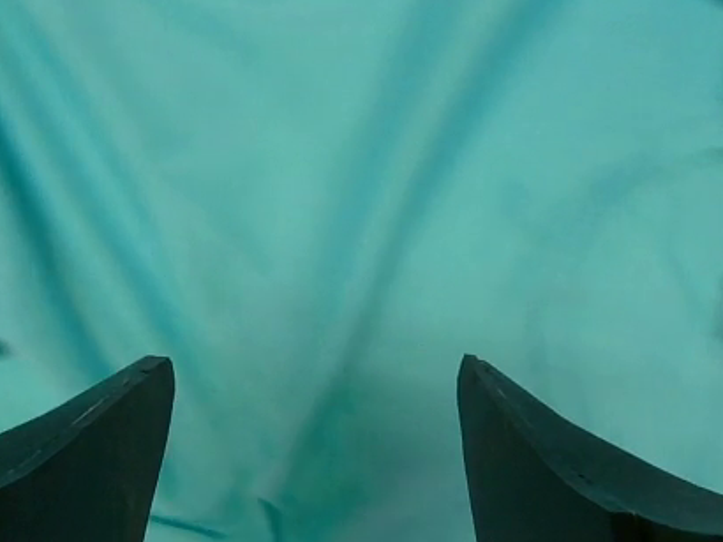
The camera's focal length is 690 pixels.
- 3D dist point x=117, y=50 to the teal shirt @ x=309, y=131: 9 cm
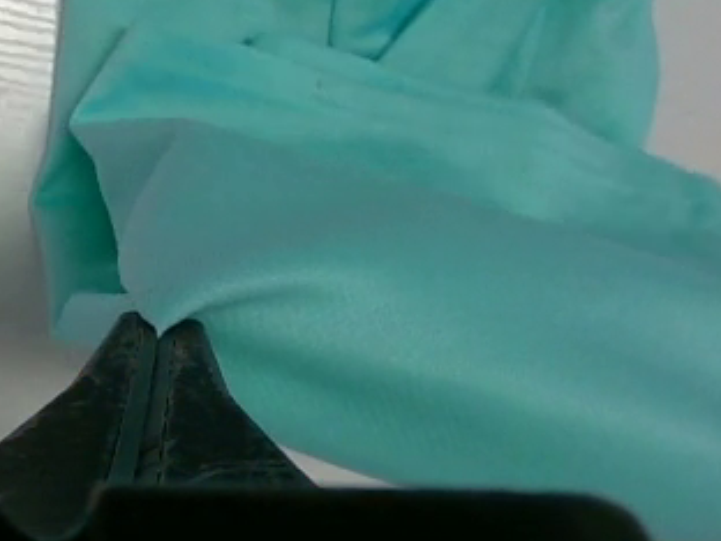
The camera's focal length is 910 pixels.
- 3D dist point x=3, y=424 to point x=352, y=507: 28 cm
